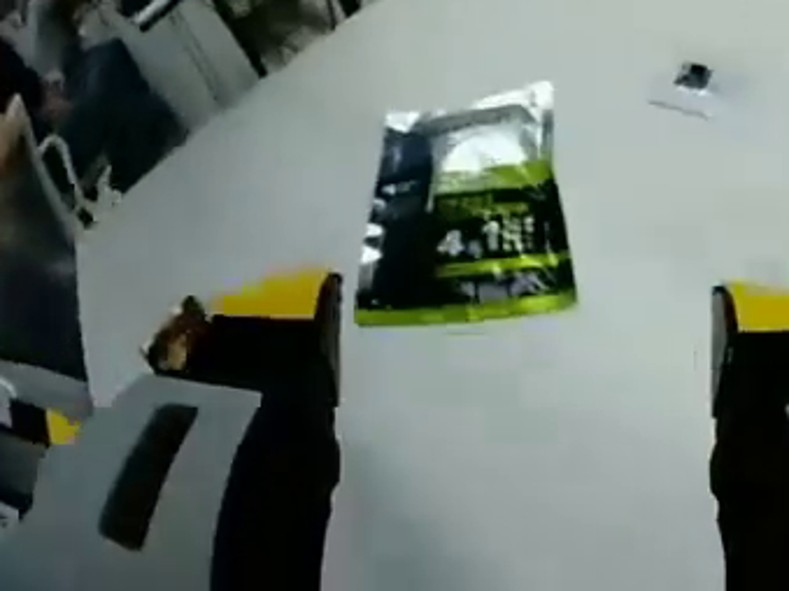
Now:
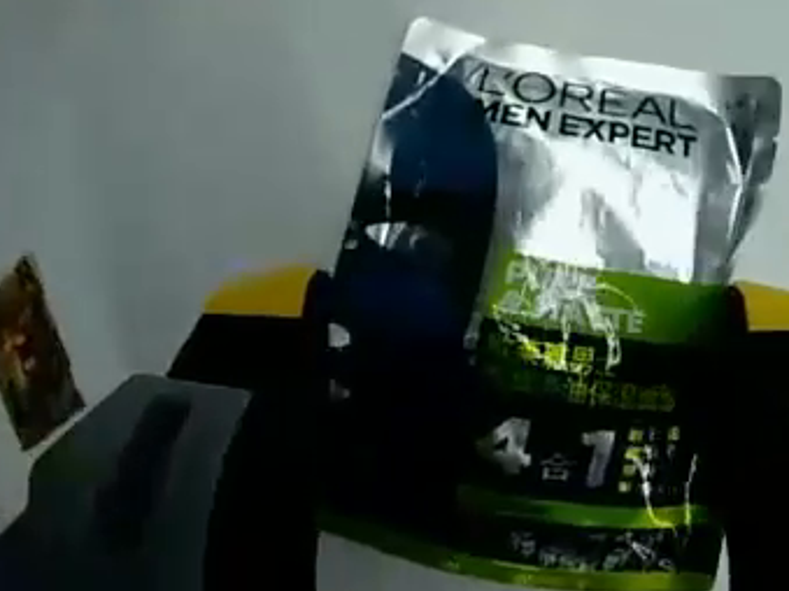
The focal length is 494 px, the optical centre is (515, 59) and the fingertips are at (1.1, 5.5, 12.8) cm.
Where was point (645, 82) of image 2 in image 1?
[489, 104]
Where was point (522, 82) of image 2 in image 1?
[437, 121]
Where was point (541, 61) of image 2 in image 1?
[443, 112]
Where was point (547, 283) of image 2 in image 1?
[458, 178]
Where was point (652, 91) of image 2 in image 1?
[491, 106]
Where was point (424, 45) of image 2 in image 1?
[396, 122]
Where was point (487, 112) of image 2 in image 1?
[426, 136]
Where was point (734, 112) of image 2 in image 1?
[530, 99]
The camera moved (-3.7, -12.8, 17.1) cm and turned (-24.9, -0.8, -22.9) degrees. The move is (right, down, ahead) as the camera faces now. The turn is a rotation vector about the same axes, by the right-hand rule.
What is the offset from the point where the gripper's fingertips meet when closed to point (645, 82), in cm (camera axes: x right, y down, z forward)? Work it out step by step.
Same point in image 1: (489, 104)
Lens distortion: small
With the camera's turn undone = (489, 104) rotated by (24.9, 0.8, 22.9) degrees = (523, -125)
Disparity in y = -125 - 82 = -207 px
Pixels from centre = -125 - 59 = -184 px
Depth = (focal length * move down - pixels from centre * move ahead) / disparity = (494 * (-12.8) - (-184) * 17.1) / (-207) = (-6323.2 - (-3146.4)) / (-207) = -3176.8 / (-207) = 15.3 cm
Right of the camera = (x - centre x) * depth / focal length = (645 - 515) * 15.3 / 494 = 4.0 cm
Down from the camera = (y - centre y) * depth / focal length = (82 - 59) * 15.3 / 494 = 0.7 cm
Offset = (right, down, depth) - fingertips = (4.0, 0.7, 15.3) - (1.1, 5.5, 12.8) = (2.9, -4.8, 2.5) cm
Would the fingertips close on that exact spot? no
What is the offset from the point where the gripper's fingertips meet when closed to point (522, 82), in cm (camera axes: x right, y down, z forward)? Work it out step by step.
Same point in image 1: (437, 121)
Lens distortion: small
With the camera's turn undone = (437, 121) rotated by (24.9, 0.8, 22.9) degrees = (466, -130)
Disparity in y = -130 - 82 = -212 px
Pixels from centre = -130 - 59 = -189 px
Depth = (focal length * move down - pixels from centre * move ahead) / disparity = (494 * (-12.8) - (-189) * 17.1) / (-212) = (-6323.2 - (-3231.9)) / (-212) = -3091.3 / (-212) = 14.6 cm
Right of the camera = (x - centre x) * depth / focal length = (522 - 515) * 14.6 / 494 = 0.2 cm
Down from the camera = (y - centre y) * depth / focal length = (82 - 59) * 14.6 / 494 = 0.7 cm
Offset = (right, down, depth) - fingertips = (0.2, 0.7, 14.6) - (1.1, 5.5, 12.8) = (-0.9, -4.8, 1.8) cm
Would the fingertips close on that exact spot? no
